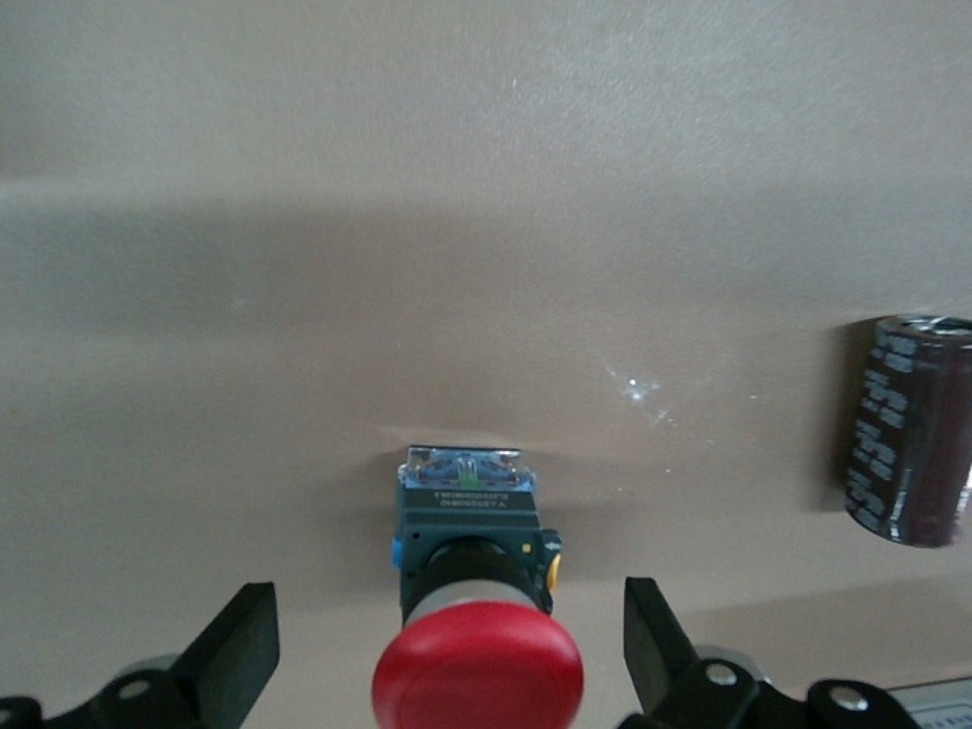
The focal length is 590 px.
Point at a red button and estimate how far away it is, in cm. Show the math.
Pixel: (477, 664)
Opposite edges: (377, 665), (580, 665)
Span in the image = 580 − 377 = 203 px
True span ≈ 3.6 cm
Depth = focal length × true span ÷ span in the image = 590 × 3.6 ÷ 203 = 10.5 cm
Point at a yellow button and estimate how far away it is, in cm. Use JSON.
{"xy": [555, 562], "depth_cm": 14.7}
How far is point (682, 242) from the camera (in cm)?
15.8
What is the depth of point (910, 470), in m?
0.160
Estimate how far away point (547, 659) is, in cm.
10.2
